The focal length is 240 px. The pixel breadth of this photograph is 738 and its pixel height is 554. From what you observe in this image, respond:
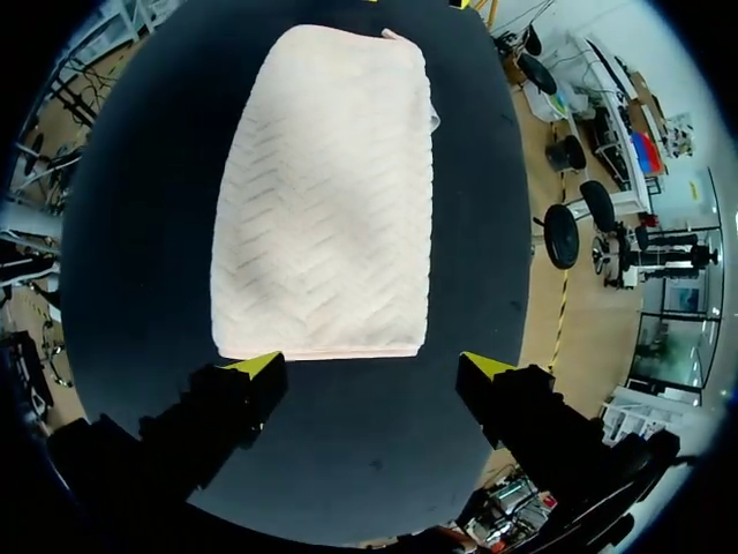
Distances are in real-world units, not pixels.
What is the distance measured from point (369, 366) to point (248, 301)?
0.427 ft

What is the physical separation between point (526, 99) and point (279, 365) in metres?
2.16

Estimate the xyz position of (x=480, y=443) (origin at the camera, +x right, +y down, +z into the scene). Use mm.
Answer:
(157, 253, 272)

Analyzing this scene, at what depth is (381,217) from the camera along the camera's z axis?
7.96 inches

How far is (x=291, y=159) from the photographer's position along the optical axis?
17.9cm

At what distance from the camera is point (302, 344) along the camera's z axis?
0.17 m

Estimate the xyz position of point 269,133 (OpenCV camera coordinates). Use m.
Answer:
(-0.093, -0.124, 0.175)

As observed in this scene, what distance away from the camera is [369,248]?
7.81 inches

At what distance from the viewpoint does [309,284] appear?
0.18 m

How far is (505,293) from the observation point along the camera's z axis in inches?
10.61

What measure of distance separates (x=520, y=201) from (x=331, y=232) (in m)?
0.26

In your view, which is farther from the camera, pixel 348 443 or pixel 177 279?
pixel 348 443

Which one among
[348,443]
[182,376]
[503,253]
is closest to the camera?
[182,376]

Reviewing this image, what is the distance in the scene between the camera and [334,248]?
189 mm

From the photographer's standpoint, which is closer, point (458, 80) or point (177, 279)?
point (177, 279)

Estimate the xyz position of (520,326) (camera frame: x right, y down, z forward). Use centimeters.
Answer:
(19.6, 7.0, 27.9)

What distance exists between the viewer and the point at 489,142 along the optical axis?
10.35 inches

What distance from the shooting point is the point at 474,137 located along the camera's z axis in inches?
10.09

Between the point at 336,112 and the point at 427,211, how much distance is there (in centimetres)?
12.9

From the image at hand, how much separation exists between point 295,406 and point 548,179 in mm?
1849

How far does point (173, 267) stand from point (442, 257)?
27.6 centimetres

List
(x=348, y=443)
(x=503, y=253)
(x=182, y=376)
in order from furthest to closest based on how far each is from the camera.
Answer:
(x=503, y=253), (x=348, y=443), (x=182, y=376)

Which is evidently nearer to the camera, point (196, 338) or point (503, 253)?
point (196, 338)
